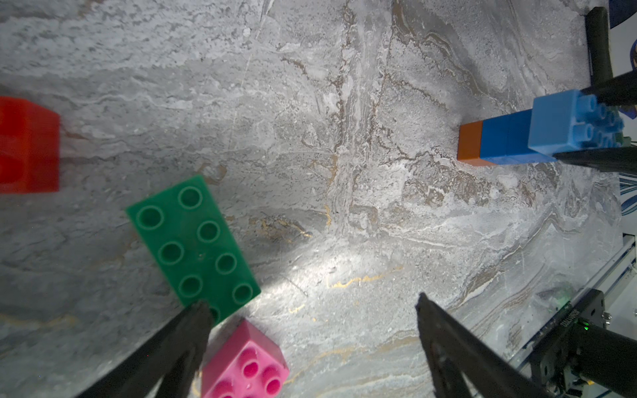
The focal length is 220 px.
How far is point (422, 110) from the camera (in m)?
0.185
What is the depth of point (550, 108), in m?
0.141
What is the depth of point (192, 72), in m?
0.116
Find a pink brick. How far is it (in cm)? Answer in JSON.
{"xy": [246, 370], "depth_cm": 11.2}
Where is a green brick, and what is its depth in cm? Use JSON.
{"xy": [177, 220], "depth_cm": 9.6}
